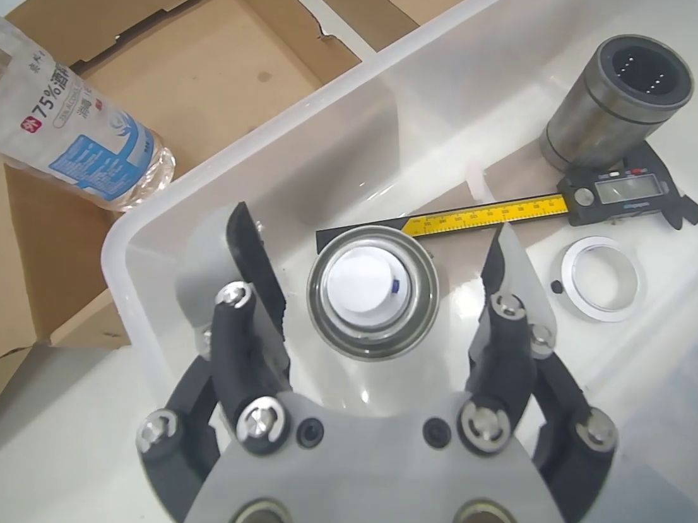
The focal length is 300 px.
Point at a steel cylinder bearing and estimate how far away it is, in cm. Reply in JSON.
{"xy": [614, 111], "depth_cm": 14.8}
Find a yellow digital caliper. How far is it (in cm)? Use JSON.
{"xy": [510, 211], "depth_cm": 19.0}
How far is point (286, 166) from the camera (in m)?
0.14
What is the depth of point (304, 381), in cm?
17.6
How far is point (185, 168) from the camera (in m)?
0.23
